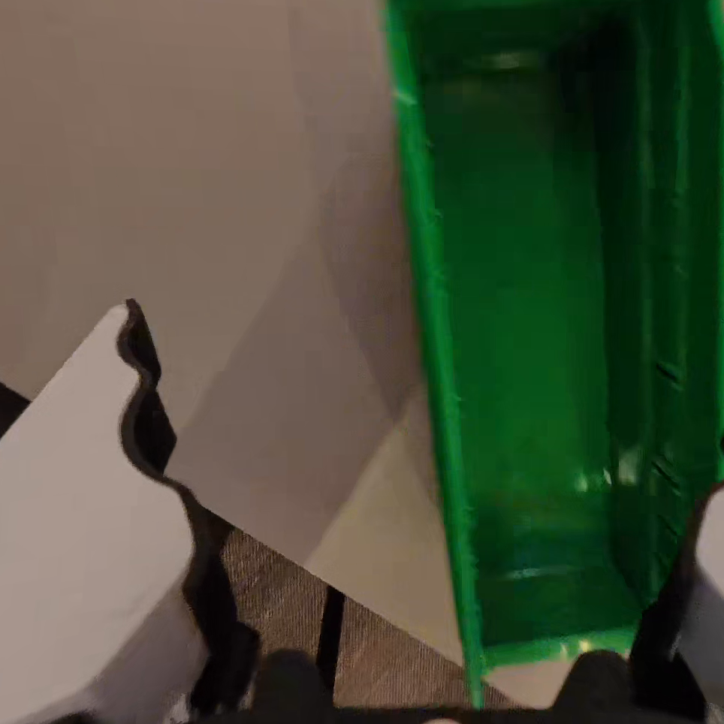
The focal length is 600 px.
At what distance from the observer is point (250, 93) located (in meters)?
0.322

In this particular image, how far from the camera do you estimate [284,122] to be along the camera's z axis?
1.070ft

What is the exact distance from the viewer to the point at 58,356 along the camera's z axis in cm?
37.3

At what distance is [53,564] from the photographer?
7.6 cm

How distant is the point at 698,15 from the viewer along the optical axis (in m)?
0.186

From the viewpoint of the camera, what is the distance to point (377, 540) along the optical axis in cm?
40.2

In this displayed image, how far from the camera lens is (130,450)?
91 millimetres

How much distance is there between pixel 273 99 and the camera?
0.323 m

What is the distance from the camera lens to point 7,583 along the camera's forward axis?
0.074 meters
